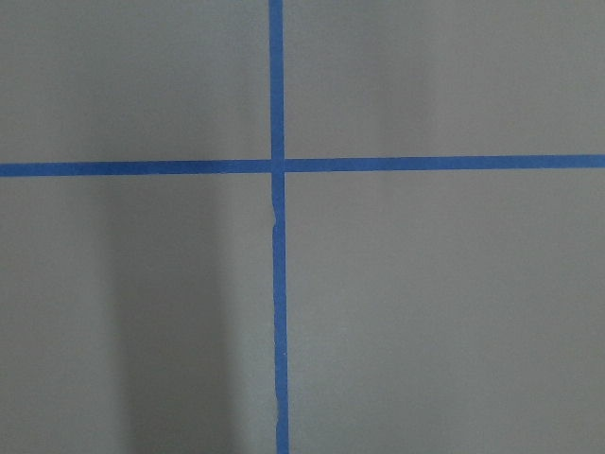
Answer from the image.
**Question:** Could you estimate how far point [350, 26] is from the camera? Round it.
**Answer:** Roughly 32 cm

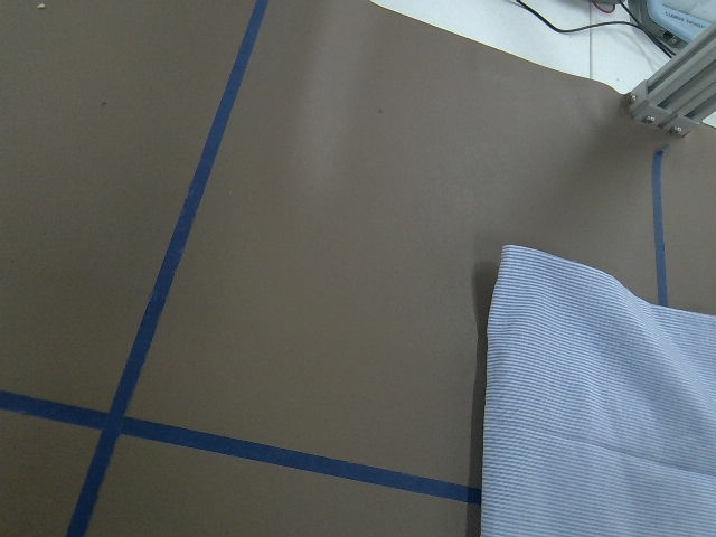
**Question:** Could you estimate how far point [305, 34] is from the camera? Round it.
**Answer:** Roughly 45 cm

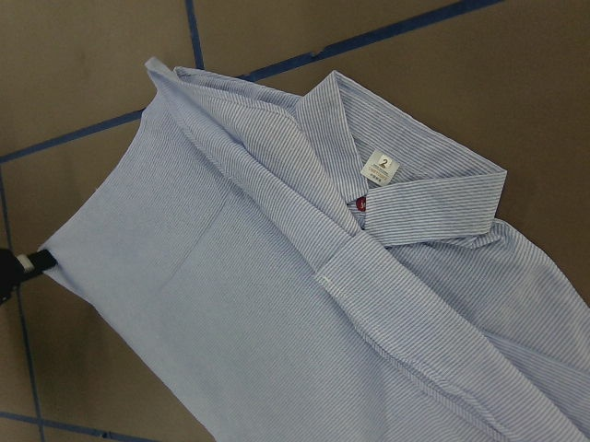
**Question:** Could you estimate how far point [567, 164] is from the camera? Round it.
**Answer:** Roughly 30 cm

